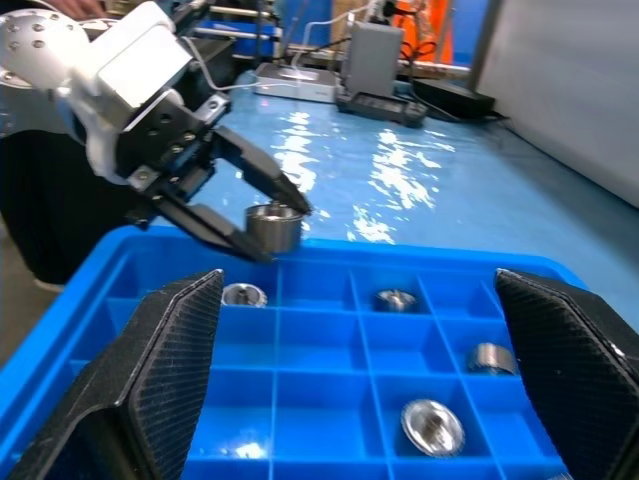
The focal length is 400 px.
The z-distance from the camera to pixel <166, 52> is 18.3 cm.
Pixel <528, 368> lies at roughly 8.6 cm from the camera.
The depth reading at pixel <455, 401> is 22.8 cm.
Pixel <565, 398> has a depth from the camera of 7.3 cm.
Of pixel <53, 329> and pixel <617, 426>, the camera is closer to pixel <617, 426>.
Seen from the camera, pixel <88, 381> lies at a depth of 6.0 cm.
